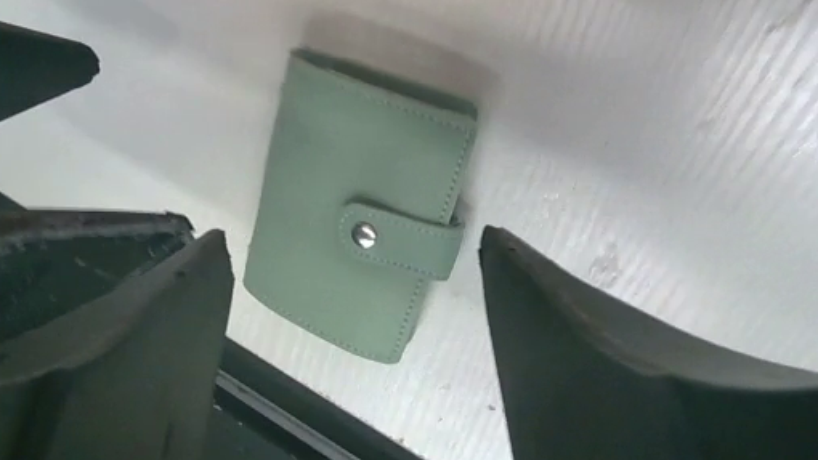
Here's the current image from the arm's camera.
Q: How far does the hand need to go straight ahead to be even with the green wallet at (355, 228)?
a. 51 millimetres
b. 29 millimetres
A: a. 51 millimetres
